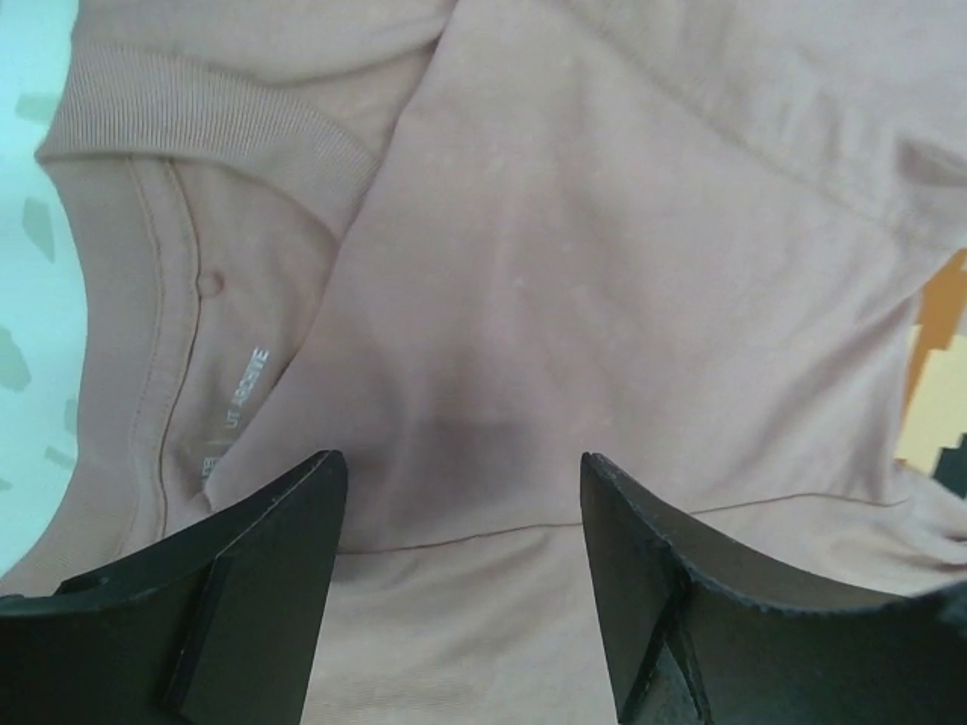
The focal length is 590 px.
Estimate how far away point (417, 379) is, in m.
0.172
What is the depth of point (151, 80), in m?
0.142
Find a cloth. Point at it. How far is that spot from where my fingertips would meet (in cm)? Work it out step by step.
Where the fingertips would meet: at (460, 464), depth ≈ 14.8 cm
Cloth: at (605, 272), depth ≈ 17.6 cm
Forward = object depth − fingertip depth = 17.6 − 14.8 = 2.8 cm
Right of the fingertips ≈ 4.2 cm
Down from the fingertips ≈ -5.3 cm
Total distance = √(forward² + right² + down²) = √(2.8² + 4.2² + (-5.3)²) = 7.3 cm
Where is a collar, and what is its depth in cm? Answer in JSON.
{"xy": [212, 121], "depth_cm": 14.7}
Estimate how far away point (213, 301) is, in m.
0.157
